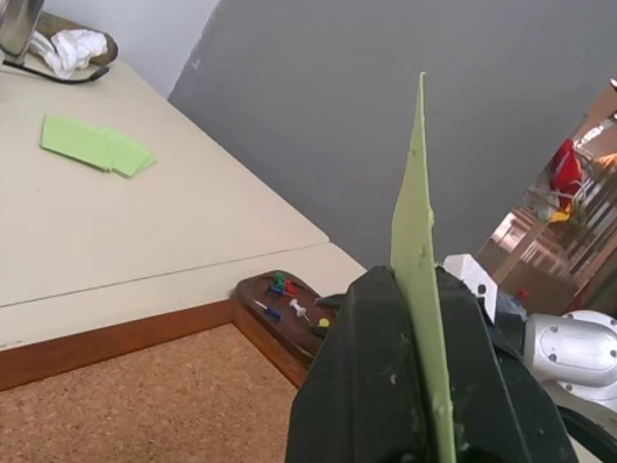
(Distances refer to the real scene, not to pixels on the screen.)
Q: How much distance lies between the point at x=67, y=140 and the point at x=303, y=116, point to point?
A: About 0.427 meters apart.
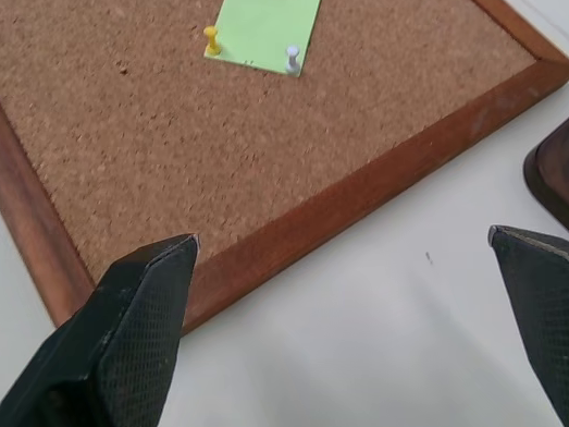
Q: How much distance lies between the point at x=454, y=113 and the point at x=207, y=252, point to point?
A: About 0.141 meters apart.
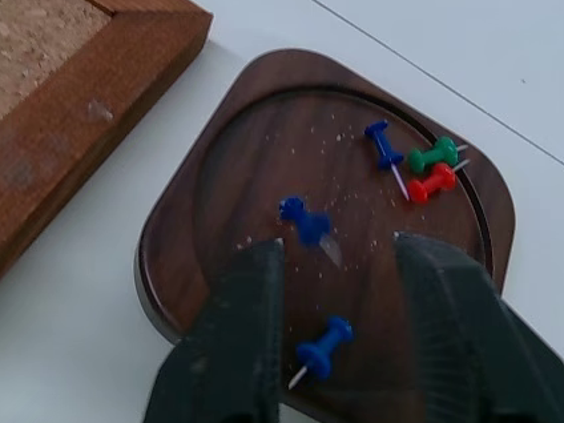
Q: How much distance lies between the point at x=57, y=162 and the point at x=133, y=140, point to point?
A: About 0.025 meters apart.
